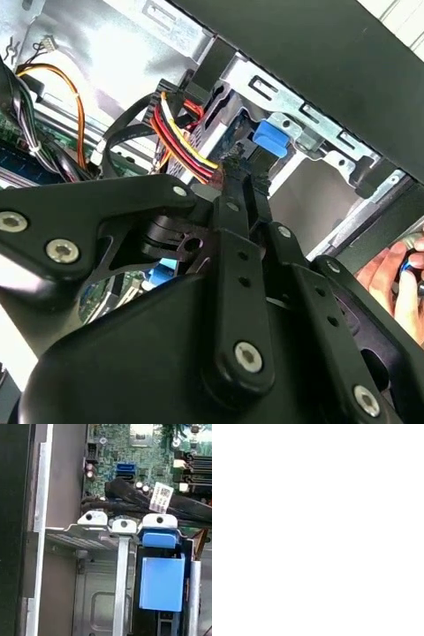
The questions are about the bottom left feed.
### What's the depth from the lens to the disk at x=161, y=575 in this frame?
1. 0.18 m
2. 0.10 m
1. 0.18 m

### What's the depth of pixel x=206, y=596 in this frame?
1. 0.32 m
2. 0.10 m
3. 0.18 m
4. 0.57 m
1. 0.32 m

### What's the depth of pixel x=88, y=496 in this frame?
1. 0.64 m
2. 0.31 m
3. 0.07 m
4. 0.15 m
2. 0.31 m

